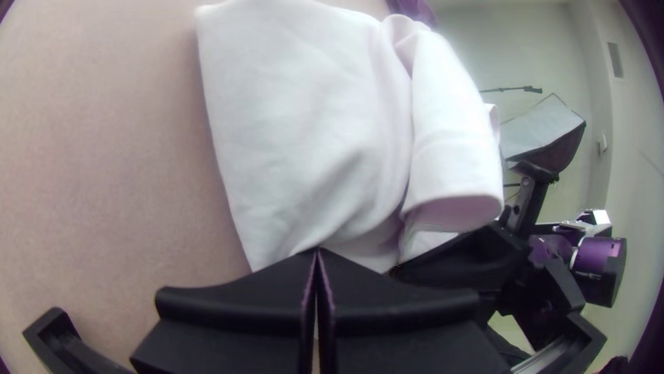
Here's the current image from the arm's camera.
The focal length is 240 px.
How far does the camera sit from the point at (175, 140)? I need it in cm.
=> About 7.6cm.
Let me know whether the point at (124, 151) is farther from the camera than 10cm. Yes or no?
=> No.
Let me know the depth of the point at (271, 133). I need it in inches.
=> About 3.3in.
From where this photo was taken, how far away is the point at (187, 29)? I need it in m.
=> About 0.074m.
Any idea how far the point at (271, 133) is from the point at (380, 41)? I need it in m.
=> About 0.090m.
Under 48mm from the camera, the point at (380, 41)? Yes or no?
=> No.
